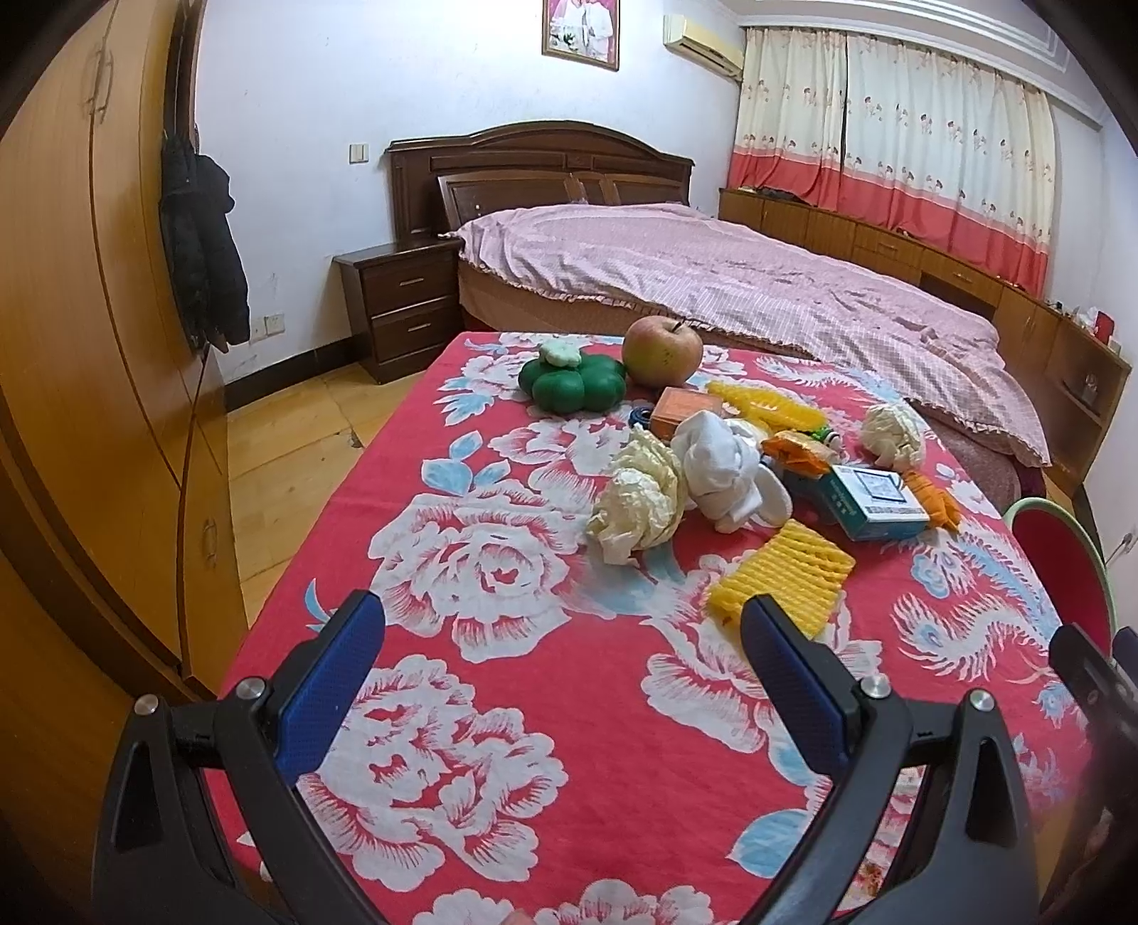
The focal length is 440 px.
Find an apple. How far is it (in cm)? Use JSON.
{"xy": [661, 351], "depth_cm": 36.4}
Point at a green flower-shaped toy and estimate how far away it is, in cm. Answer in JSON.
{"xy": [567, 380], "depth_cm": 35.7}
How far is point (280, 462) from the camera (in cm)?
124.0
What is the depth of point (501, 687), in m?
0.181
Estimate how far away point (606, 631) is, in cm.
20.5
